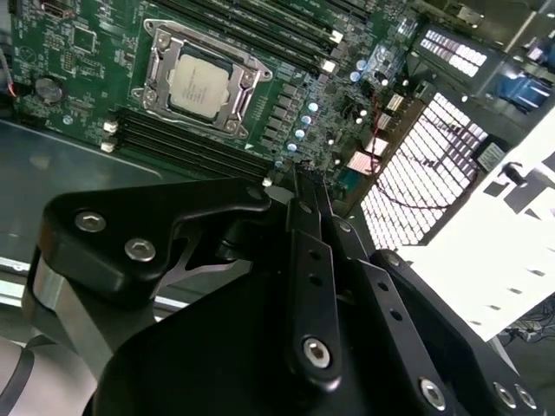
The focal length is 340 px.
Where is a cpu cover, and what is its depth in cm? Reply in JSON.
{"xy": [158, 64], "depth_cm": 26.6}
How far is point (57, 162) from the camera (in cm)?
28.2
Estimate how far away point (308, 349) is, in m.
0.063
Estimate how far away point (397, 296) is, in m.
0.091
